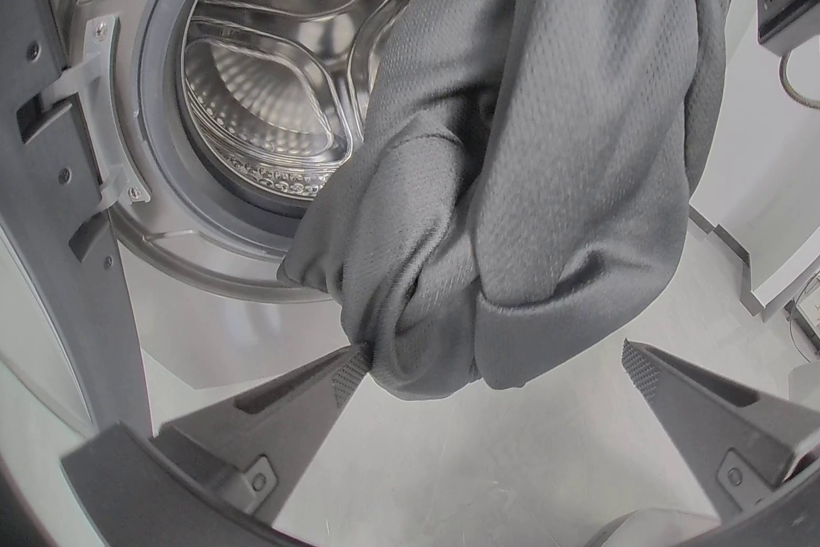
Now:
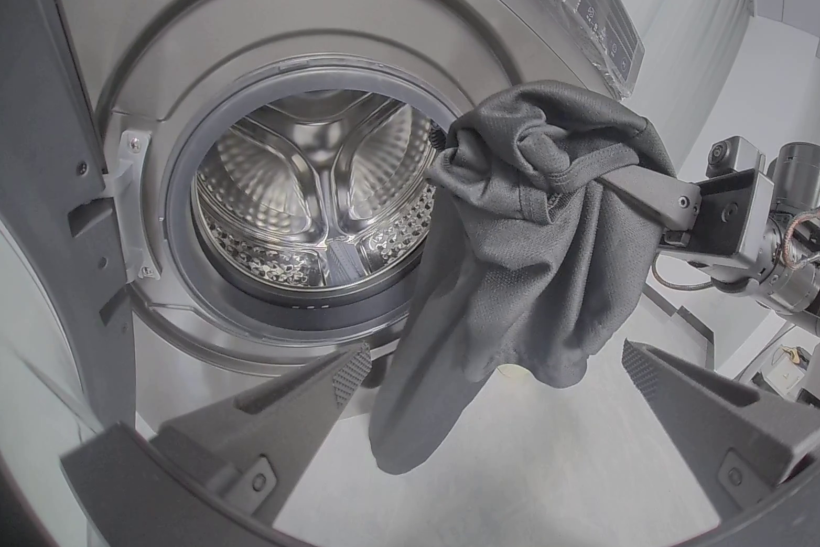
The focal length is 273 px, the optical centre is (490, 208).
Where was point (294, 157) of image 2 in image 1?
[305, 64]
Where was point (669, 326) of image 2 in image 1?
[706, 244]
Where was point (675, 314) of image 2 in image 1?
[711, 232]
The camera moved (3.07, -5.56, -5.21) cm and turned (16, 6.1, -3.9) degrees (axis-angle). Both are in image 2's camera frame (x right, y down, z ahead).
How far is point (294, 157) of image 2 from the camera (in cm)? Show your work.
Same point in image 1: (305, 64)
Lens distortion: too large to triangulate
Estimated depth: about 41.7 cm
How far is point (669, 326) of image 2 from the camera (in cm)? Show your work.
Same point in image 1: (706, 244)
Lens distortion: too large to triangulate
Estimated depth: about 181.9 cm
